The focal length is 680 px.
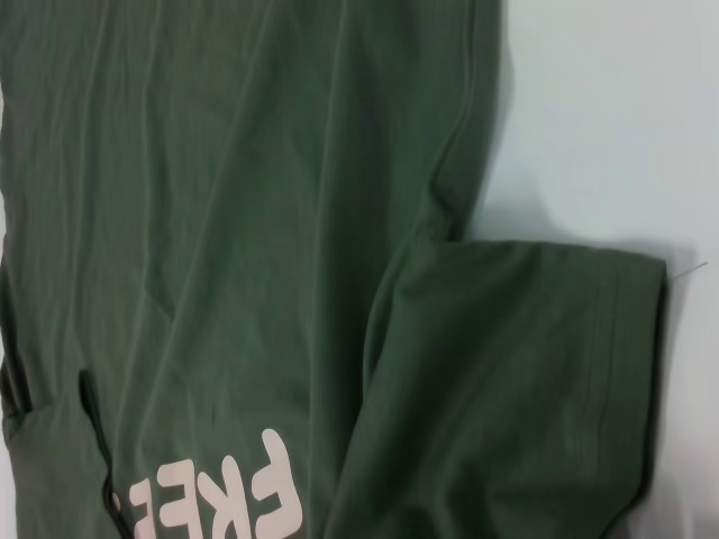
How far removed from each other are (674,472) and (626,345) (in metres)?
0.037

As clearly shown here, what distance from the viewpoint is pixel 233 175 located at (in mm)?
347

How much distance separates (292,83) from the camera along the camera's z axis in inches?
12.21

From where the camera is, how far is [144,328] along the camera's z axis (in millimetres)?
403

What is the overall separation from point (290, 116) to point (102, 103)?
0.226 m

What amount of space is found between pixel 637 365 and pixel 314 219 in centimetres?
15.3

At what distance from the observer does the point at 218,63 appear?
0.375 m

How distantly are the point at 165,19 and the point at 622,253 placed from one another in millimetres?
331

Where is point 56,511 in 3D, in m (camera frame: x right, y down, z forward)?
(-0.203, 0.158, 0.451)

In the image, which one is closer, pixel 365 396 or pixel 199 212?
pixel 365 396

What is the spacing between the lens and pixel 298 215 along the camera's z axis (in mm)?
309

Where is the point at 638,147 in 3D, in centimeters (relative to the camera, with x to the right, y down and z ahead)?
(8.2, -3.7, 20.6)

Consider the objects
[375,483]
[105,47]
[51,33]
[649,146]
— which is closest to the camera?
[649,146]

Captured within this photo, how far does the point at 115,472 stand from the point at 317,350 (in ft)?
0.688

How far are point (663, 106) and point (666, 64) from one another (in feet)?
0.041

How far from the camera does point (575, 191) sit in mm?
219

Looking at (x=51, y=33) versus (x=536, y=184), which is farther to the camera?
(x=51, y=33)

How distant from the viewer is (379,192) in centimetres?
27.1

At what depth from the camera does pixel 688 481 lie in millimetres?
188

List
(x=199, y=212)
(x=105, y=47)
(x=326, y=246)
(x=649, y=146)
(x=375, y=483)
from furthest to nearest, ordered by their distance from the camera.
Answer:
(x=105, y=47), (x=199, y=212), (x=326, y=246), (x=375, y=483), (x=649, y=146)

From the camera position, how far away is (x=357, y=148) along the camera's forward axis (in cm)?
28.1

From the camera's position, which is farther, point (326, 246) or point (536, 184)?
point (326, 246)

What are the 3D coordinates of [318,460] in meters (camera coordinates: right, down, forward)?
(-0.018, 0.073, 0.263)
